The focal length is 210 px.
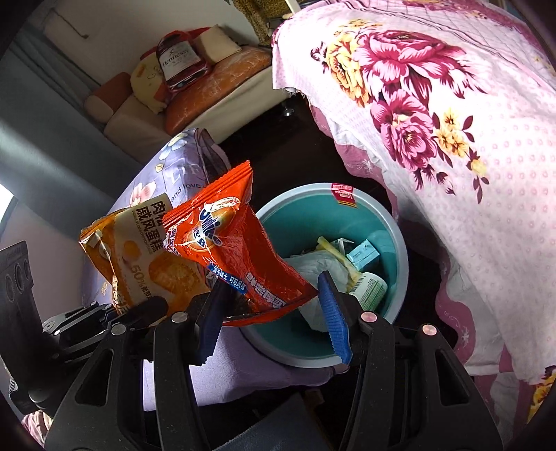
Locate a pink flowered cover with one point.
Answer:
(452,138)

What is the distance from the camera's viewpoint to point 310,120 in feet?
3.452

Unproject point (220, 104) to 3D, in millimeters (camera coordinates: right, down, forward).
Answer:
(-257, -568, 882)

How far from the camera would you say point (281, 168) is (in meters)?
1.002

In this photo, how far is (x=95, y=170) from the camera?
62.6 cm

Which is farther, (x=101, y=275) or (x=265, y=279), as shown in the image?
(x=101, y=275)

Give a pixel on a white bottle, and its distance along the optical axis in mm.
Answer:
(370, 291), 278 mm

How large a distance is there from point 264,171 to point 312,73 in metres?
0.699

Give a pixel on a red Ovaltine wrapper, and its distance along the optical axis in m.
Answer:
[236, 257], 0.100 m

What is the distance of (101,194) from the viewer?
603 mm

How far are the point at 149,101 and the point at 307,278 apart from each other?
4.354 feet

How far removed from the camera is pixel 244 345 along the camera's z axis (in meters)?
0.218

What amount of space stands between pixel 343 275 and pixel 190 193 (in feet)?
0.959

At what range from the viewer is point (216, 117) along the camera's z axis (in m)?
0.933

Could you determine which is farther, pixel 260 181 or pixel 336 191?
pixel 260 181

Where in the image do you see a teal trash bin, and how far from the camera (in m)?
(288,222), 0.336 m

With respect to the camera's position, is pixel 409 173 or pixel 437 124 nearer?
pixel 437 124

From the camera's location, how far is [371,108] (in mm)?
260

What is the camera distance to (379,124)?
0.265 m

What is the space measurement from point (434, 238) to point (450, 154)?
214 millimetres

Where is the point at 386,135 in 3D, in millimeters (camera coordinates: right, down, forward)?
(164, -129, 262)
